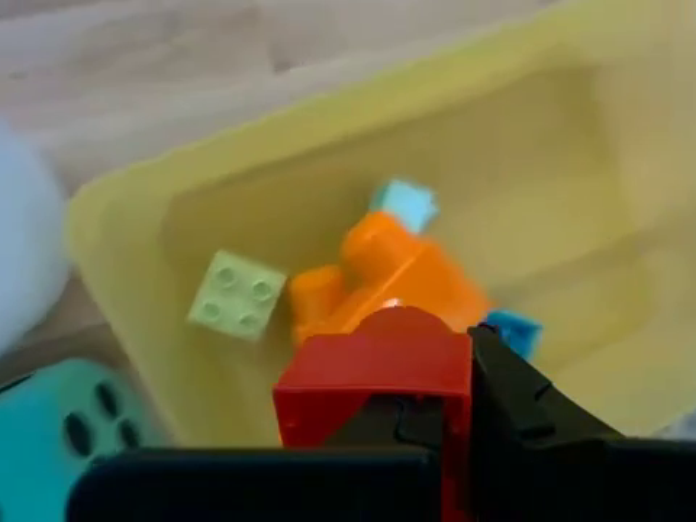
Depth comparison of the red block at 373,369 and pixel 532,118: the farther is pixel 532,118.
The camera's distance to the orange block at 387,276 comes out to 0.18 m.
The camera is separated from pixel 79,492 by 0.04 m.
Relative to the camera, pixel 100,184 sits at a depth of 0.22 m.
In this image, the depth of pixel 171,238 is roughly 0.23 m.
